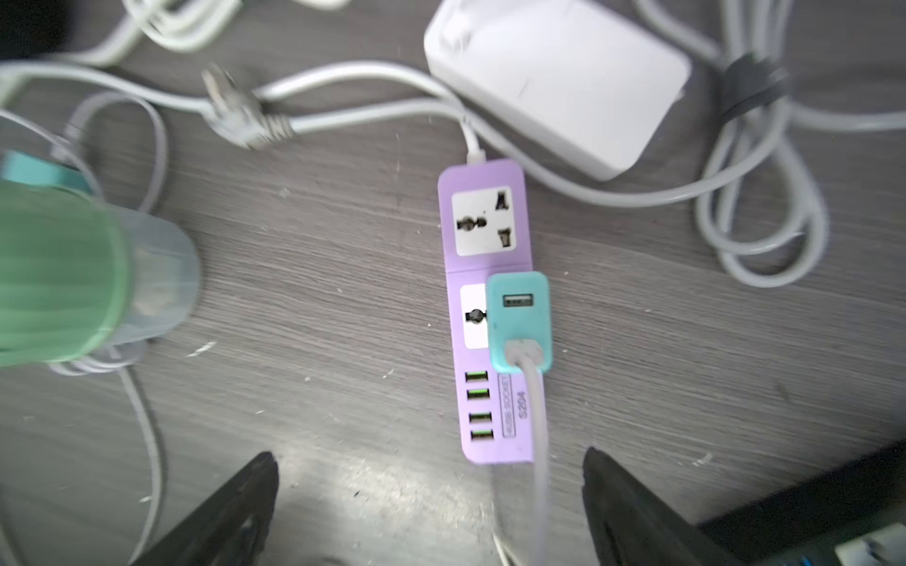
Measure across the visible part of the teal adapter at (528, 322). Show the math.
Physical span ≈ 2.8 cm
Opposite edges: (488, 325), (551, 321)
Span in the image = √((551 - 488)² + (325 - 321)²) = 63 px
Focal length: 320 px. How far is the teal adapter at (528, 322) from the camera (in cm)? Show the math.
Depth = focal length × physical span / span in the image = 320 × 2.8 / 63 = 14.2 cm
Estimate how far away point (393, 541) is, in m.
0.220
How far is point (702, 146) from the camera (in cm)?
19.6
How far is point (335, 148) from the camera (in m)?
0.225
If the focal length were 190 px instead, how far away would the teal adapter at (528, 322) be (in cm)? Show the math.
Depth = focal length × physical span / span in the image = 190 × 2.8 / 63 = 8.4 cm
